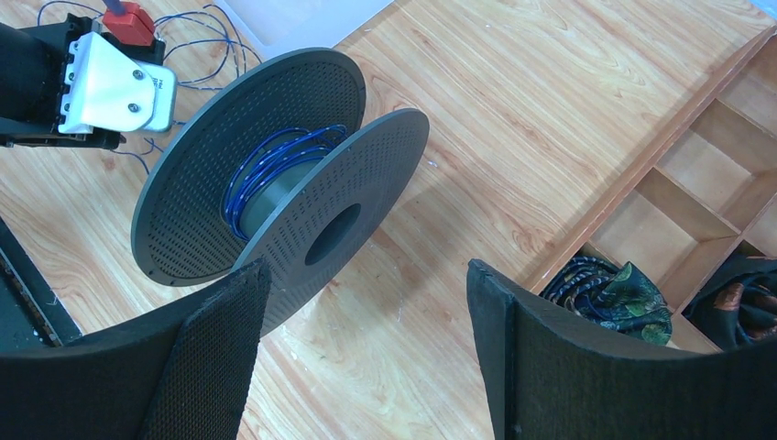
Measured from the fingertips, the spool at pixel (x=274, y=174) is 115 millimeters away.
